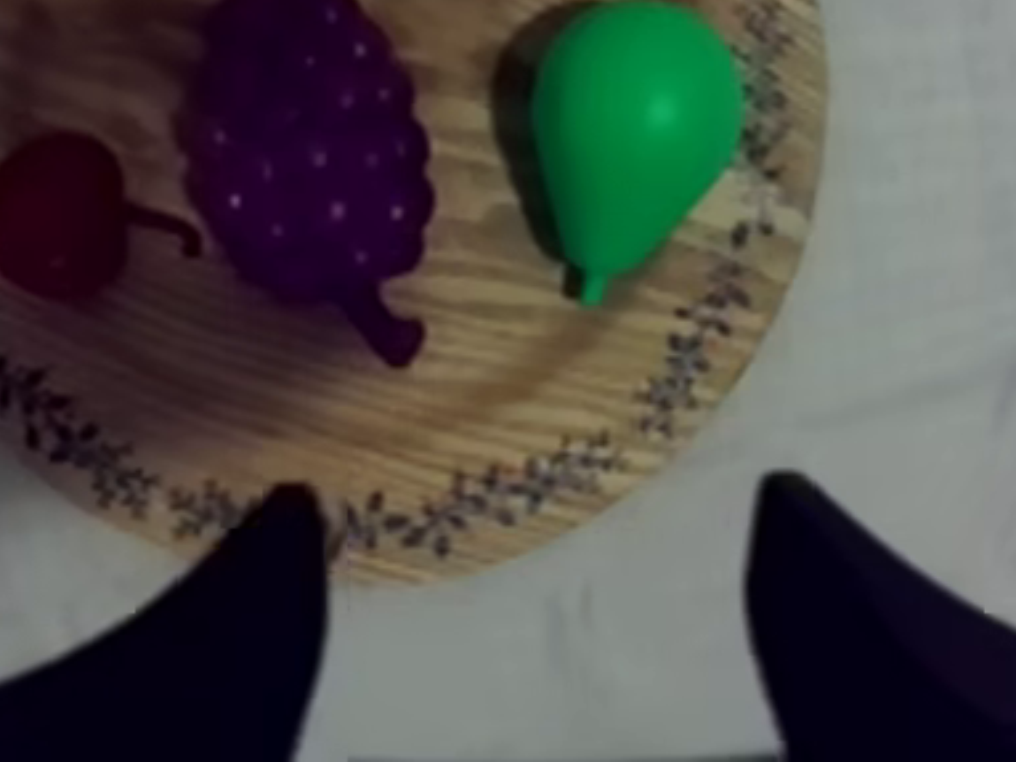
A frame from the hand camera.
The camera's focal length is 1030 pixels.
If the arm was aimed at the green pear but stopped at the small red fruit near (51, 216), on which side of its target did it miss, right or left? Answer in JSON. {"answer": "left"}
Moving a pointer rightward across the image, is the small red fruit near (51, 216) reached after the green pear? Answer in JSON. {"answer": "no"}
